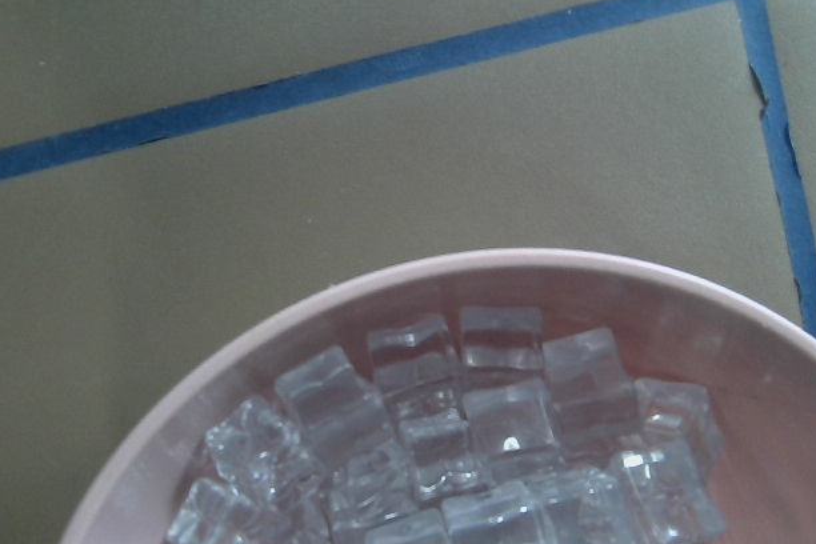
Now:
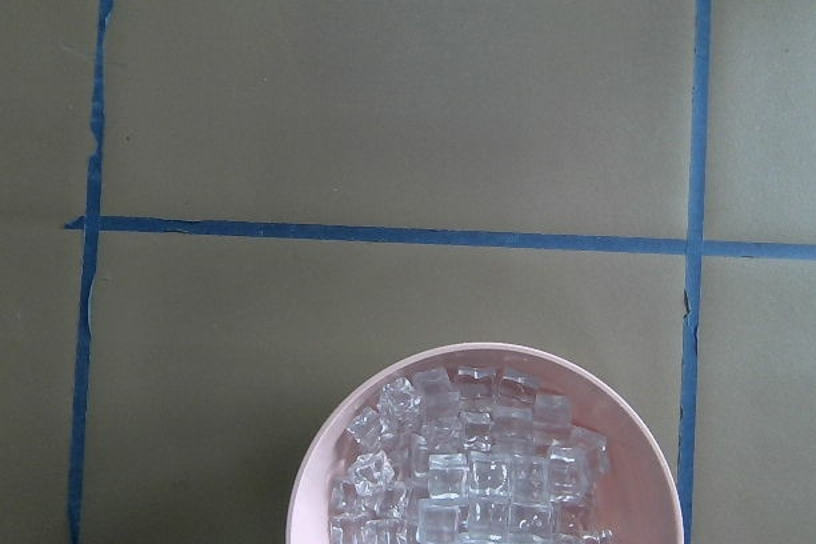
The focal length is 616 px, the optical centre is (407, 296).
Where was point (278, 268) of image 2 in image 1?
out of view
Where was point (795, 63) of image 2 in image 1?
out of view
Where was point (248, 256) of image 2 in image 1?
out of view
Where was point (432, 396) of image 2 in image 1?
[332, 415]
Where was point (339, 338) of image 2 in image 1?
[145, 343]
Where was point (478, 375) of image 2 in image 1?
[412, 339]
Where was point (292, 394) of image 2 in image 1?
[94, 470]
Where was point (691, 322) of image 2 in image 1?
[774, 120]
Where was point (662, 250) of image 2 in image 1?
[689, 2]
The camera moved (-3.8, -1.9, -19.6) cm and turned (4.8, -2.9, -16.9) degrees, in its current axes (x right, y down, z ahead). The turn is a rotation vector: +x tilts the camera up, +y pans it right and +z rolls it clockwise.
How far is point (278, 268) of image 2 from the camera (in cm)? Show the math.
In image 1: out of view, so can't triangulate
Depth by eye ≈ 41.4 cm
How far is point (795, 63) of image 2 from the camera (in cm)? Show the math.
In image 1: out of view, so can't triangulate
Depth by eye ≈ 40.9 cm
